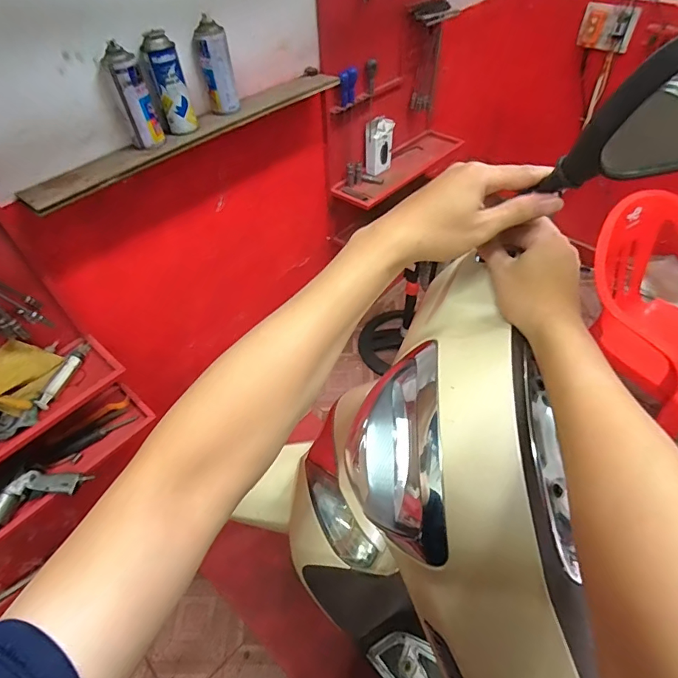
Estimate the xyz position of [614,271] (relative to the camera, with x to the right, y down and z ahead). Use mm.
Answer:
(830, -204, 1325)

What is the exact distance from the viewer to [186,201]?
3.652 ft

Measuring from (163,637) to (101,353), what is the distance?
2.750 feet

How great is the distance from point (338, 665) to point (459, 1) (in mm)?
2513

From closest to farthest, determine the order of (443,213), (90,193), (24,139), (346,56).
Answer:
(443,213) → (24,139) → (90,193) → (346,56)

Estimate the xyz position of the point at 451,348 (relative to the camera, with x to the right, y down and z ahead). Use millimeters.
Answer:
(102, 9, 396)

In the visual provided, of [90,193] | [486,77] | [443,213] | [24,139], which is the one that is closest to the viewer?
[443,213]

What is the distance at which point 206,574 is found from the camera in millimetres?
1314

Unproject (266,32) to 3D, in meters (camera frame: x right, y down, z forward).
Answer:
(-0.189, -0.806, 1.154)

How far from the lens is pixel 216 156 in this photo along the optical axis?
3.523ft

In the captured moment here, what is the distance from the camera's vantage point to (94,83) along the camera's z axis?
0.861 m

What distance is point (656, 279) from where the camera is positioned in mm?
1830

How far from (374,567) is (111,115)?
979 millimetres

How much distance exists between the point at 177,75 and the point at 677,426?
4.888 feet

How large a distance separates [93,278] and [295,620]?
108.1cm

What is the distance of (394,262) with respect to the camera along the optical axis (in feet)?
1.118

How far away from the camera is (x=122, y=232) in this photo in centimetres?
102.2

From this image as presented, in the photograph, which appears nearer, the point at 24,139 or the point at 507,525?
the point at 507,525

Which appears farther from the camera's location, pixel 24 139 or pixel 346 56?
pixel 346 56

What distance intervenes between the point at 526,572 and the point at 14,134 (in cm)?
97.4

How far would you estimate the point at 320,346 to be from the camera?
33.4 centimetres

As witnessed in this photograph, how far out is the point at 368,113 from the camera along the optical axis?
146.3 centimetres

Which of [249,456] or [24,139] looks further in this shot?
[24,139]
